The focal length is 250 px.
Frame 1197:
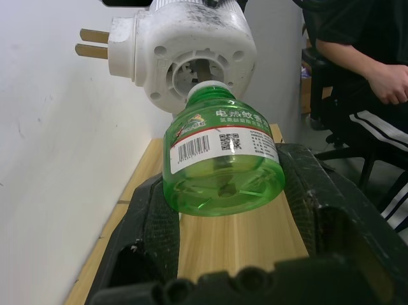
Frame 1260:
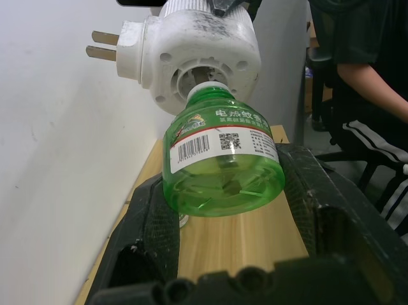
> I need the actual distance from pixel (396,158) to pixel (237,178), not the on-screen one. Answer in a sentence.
The distance from pixel (396,158) to pixel (237,178) is 0.949 m.
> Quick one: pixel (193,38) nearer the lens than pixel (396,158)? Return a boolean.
true
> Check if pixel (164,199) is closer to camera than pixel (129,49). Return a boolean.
true
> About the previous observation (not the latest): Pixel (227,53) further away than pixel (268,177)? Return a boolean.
true
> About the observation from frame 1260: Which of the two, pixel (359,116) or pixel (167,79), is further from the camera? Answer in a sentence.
Seen from the camera, of pixel (359,116) and pixel (167,79) the further one is pixel (359,116).
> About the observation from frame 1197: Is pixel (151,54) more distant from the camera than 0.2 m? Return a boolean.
false
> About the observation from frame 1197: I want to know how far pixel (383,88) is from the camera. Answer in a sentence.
The z-distance from the camera to pixel (383,88) is 0.784 m.
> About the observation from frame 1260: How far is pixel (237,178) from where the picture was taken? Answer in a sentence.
Along the camera's viewing axis, pixel (237,178) is 0.079 m out.
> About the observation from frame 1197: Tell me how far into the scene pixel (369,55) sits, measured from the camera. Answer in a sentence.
Judging by eye, pixel (369,55) is 0.886 m from the camera.
